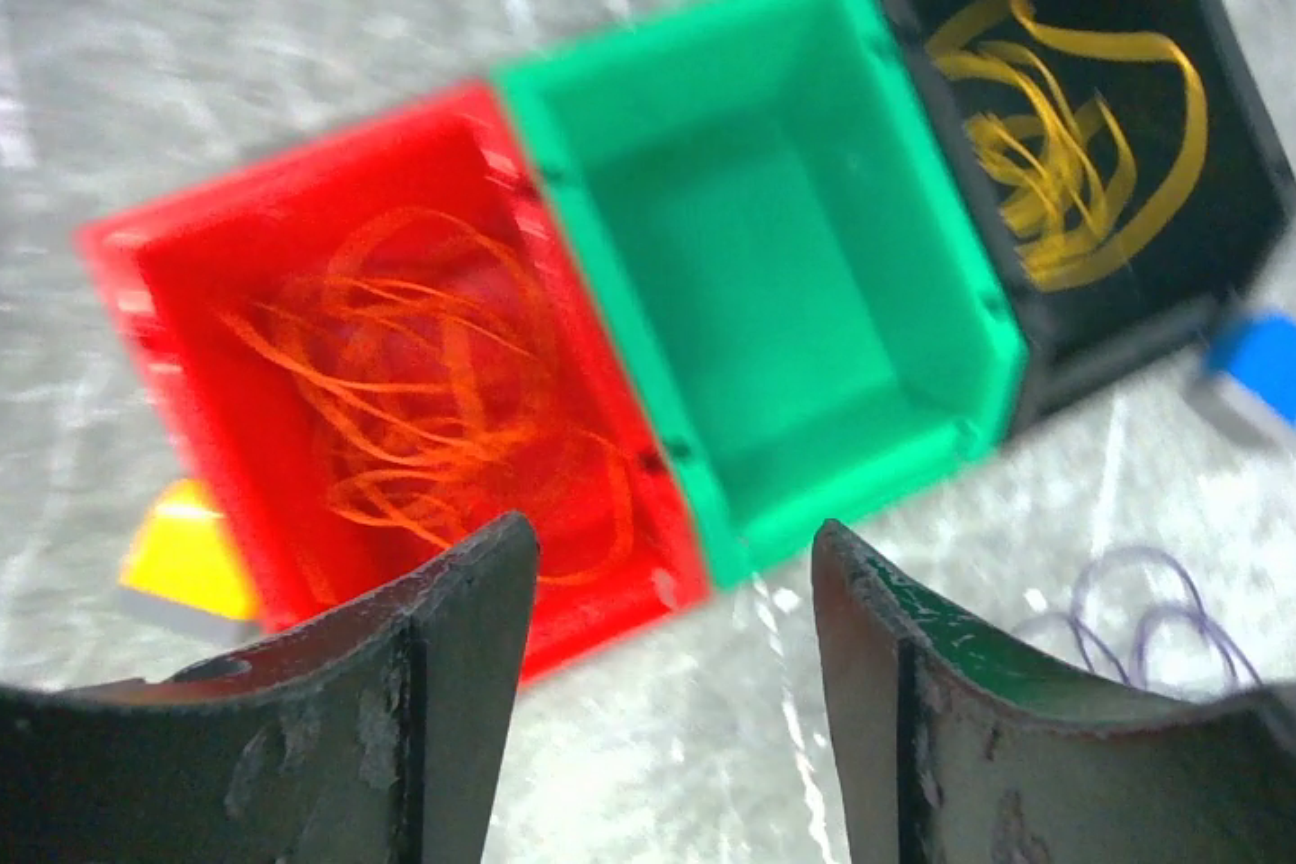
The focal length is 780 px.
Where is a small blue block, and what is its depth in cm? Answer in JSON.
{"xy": [1264, 360], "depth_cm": 33.2}
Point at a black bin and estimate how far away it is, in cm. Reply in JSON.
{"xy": [1174, 296], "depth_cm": 32.6}
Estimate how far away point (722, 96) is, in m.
0.293
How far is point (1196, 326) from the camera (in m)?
0.305
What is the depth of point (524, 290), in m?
0.298
